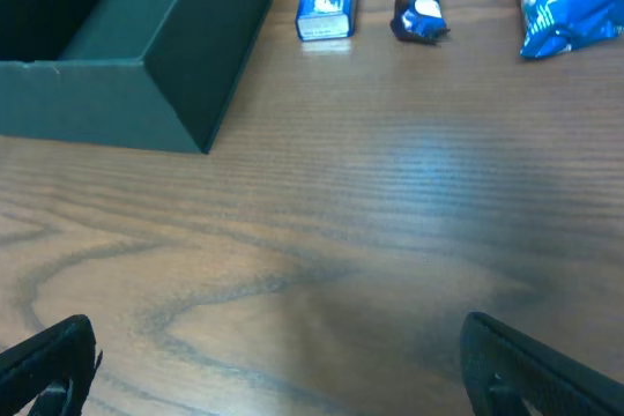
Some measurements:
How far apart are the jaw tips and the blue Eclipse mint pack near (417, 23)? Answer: Approx. 22.5 centimetres
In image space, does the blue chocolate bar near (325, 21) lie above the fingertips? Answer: Yes
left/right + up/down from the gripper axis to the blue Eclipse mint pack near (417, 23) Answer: Right by 9.1 centimetres and up by 7.8 centimetres
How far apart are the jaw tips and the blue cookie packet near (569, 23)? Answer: Approx. 22.9 centimetres
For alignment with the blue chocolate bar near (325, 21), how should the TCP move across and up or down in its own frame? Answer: Right by 3.6 centimetres and up by 8.1 centimetres
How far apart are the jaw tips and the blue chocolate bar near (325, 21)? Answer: Approx. 23.8 centimetres
